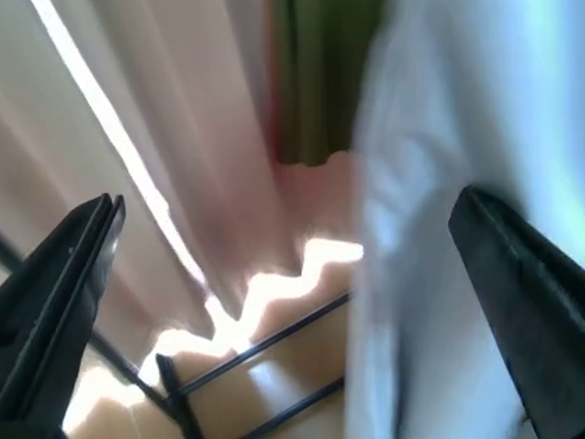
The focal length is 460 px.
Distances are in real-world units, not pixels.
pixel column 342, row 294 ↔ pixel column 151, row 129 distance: 73 centimetres
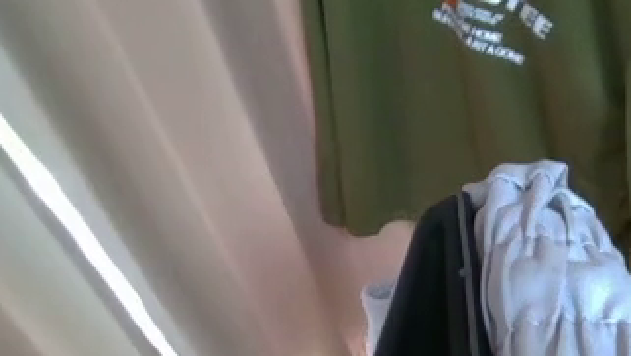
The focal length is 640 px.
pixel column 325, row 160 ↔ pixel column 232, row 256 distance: 18 centimetres
